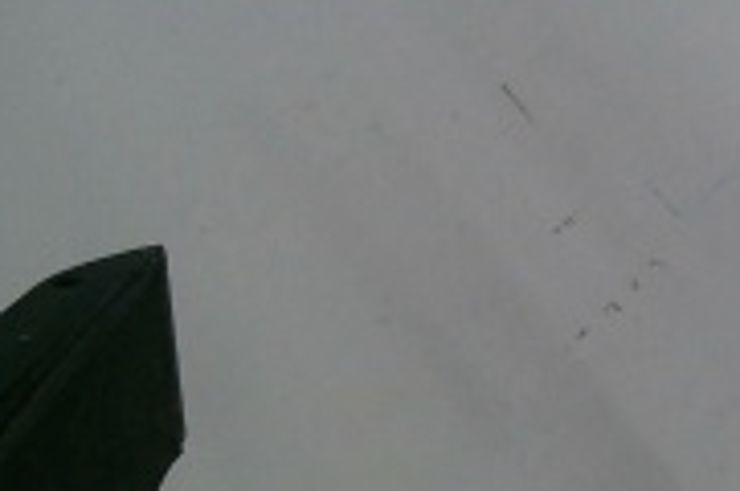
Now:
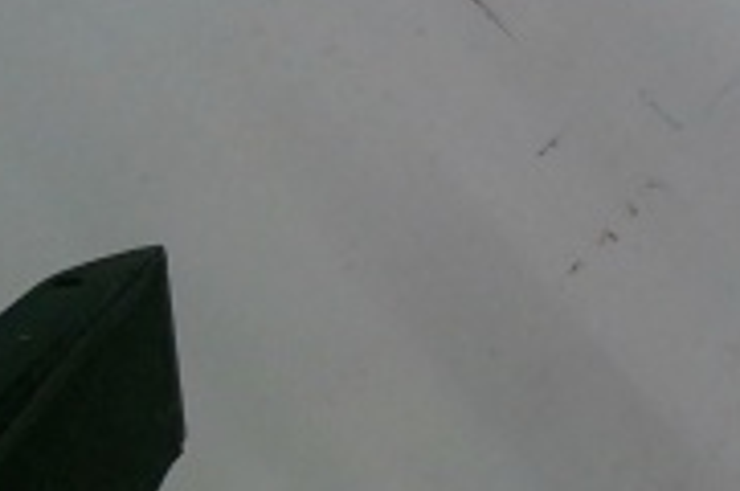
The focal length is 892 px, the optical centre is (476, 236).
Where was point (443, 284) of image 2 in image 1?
[465, 341]
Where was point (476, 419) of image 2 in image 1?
[488, 463]
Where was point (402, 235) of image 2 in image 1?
[431, 295]
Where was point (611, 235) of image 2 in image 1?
[615, 305]
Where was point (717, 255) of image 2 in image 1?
[707, 329]
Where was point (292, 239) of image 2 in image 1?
[332, 293]
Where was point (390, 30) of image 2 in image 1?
[429, 112]
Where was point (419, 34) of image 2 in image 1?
[454, 117]
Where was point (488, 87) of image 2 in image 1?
[513, 168]
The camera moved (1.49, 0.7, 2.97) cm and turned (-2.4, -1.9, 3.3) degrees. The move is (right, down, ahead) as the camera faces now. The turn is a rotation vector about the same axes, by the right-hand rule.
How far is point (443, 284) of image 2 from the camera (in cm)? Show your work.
Same point in image 1: (465, 341)
Lens distortion: small
Without the rotation = (465, 341) rotated by (2.4, 1.9, -3.3) degrees = (500, 303)
Shift in x = 500 - 443 = 57 px
Pixels from centre = 500 - 476 = 24 px
Depth = (focal length * move right - pixels from centre * move ahead) / shift = (892 * 1.49 - 24 * 2.97) / 57 = (1329.08 - 71.28) / 57 = 1257.8 / 57 = 22.1 cm
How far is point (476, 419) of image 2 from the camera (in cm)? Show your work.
Same point in image 1: (488, 463)
Lens distortion: small
Without the rotation = (488, 463) rotated by (2.4, 1.9, -3.3) degrees = (529, 422)
Shift in x = 529 - 476 = 53 px
Pixels from centre = 529 - 476 = 53 px
Depth = (focal length * move right - pixels from centre * move ahead) / shift = (892 * 1.49 - 53 * 2.97) / 53 = (1329.08 - 157.41) / 53 = 1171.67 / 53 = 22.1 cm
